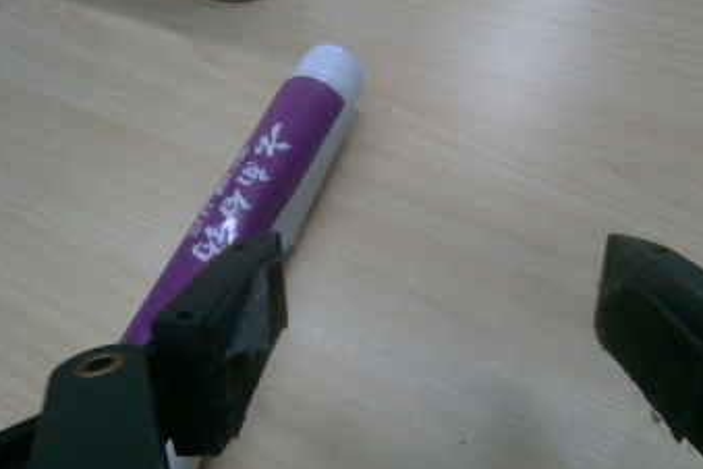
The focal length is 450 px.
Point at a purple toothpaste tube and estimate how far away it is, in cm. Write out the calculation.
Pixel: (262, 200)
Edge pixels: (217, 185), (296, 235)
Size in pixels = sqrt((296 - 217)^2 + (235 - 185)^2) = 93 px
Actual size: about 3.0 cm
Distance = focal length * actual size / size in pixels = 450 * 3.0 / 93 = 14.5 cm
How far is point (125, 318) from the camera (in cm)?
14.7
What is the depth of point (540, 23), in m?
0.242
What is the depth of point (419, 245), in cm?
16.3
